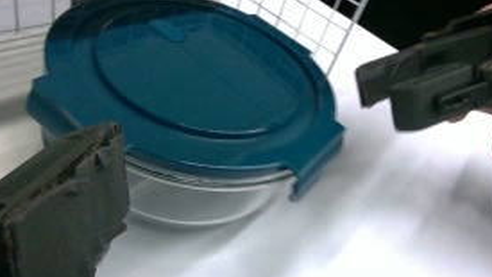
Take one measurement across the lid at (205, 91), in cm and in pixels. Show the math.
Actual span ≈ 15.0 cm
Edges: (45, 43), (341, 133)
Span in pixels = sqrt((341 - 45)^2 + (133 - 43)^2) = 309 px
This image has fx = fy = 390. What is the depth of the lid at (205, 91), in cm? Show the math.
Distance from the camera = focal length * actual span / span in pixels = 390 * 15.0 / 309 = 18.9 cm
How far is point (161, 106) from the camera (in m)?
0.17
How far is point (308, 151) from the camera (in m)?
0.19
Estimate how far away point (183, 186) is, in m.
0.17
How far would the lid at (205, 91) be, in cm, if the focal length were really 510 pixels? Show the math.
Distance from the camera = focal length * actual span / span in pixels = 510 * 15.0 / 309 = 24.8 cm
